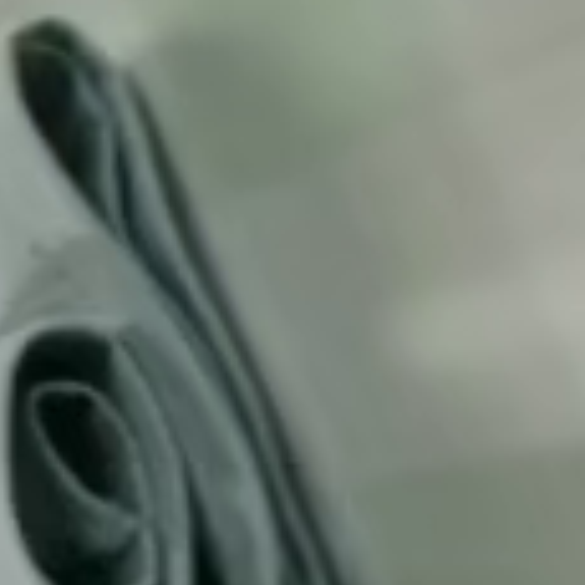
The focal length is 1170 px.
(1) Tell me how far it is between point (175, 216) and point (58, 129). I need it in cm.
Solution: 2.1 centimeters
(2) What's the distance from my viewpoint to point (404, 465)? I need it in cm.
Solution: 16.4 centimeters
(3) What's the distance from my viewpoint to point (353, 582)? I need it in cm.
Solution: 17.5 centimeters
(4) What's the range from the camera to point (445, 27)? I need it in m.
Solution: 0.140 meters
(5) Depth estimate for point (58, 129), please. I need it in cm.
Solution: 17.3 centimeters
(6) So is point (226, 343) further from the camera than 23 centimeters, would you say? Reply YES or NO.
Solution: NO
